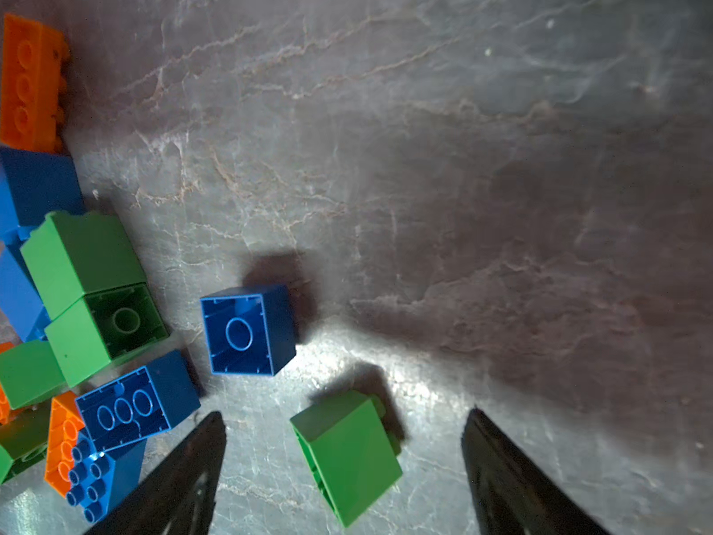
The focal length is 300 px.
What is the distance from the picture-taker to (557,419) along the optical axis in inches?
4.48

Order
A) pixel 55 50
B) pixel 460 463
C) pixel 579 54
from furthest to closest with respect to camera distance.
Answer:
pixel 55 50
pixel 460 463
pixel 579 54

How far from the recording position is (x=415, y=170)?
0.375 feet

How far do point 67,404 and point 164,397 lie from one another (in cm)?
9.6

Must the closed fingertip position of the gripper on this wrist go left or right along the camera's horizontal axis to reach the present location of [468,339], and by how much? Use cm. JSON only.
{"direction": "right", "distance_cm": 4.9}

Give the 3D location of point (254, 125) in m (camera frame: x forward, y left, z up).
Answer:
(0.130, 0.046, 0.059)

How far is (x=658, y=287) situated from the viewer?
0.100 metres

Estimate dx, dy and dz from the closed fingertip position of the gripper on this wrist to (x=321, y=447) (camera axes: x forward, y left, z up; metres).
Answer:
(0.014, 0.006, -0.012)

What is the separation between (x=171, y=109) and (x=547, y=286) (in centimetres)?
17.9

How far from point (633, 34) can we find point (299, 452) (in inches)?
7.66

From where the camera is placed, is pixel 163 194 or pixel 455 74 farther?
pixel 163 194

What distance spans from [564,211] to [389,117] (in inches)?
2.68

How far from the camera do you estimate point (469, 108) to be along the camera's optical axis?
106mm

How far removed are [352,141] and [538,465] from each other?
0.136 m

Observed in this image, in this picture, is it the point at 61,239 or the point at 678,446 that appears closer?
the point at 678,446

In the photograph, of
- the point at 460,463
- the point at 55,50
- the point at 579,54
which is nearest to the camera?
the point at 579,54

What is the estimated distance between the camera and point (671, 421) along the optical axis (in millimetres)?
104

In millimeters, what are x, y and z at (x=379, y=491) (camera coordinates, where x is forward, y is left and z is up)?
(116, -8, -79)

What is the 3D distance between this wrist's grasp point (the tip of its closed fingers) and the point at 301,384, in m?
0.052

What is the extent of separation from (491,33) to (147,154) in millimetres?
163

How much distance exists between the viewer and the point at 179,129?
0.142m

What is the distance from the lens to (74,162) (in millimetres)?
166

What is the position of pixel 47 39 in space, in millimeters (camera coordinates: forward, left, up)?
(144, 161, 110)

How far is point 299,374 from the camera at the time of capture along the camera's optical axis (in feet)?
0.467

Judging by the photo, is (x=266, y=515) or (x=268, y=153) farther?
(x=266, y=515)

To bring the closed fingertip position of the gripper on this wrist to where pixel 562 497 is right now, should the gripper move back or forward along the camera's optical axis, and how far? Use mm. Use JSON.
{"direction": "back", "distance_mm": 29}

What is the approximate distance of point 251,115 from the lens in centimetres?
13.0
